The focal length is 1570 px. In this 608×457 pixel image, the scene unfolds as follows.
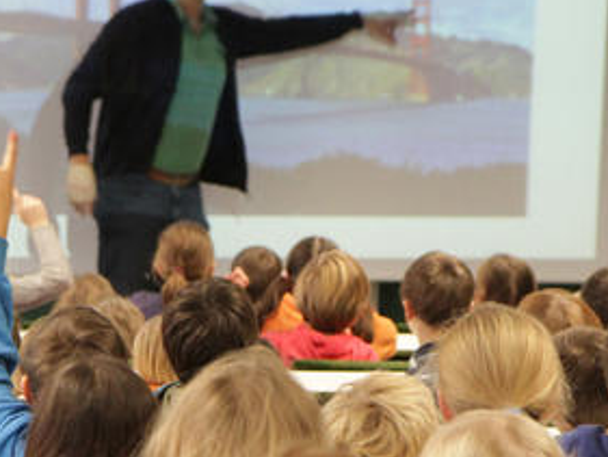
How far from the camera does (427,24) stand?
7.53m

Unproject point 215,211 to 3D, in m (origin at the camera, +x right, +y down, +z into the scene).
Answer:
(-0.42, -0.08, 7.53)

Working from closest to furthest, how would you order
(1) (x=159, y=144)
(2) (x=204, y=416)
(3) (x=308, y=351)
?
(2) (x=204, y=416), (3) (x=308, y=351), (1) (x=159, y=144)

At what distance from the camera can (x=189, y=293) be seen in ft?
10.2

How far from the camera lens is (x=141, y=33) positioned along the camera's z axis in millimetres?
7045

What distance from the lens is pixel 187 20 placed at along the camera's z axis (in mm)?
7116

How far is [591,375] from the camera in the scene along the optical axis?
358cm

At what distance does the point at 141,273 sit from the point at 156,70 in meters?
0.91

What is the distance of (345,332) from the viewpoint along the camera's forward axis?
4.75 metres

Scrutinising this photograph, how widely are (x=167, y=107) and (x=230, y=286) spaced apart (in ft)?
13.0

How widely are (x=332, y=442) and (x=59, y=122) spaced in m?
5.20

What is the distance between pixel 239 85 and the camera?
295 inches

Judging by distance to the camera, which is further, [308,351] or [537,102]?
[537,102]

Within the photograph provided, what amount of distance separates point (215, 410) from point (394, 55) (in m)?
5.65

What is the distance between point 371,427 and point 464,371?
16.4 inches

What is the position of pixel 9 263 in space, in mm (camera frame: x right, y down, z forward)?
(-1334, 156, 7088)

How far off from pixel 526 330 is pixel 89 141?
14.6 feet

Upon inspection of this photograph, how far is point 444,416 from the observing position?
316 centimetres

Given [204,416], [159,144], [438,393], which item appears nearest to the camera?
[204,416]

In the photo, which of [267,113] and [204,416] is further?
[267,113]

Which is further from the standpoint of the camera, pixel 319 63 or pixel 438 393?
pixel 319 63

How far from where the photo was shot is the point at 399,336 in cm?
628

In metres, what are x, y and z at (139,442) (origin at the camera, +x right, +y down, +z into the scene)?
(-0.24, 0.31, 2.25)
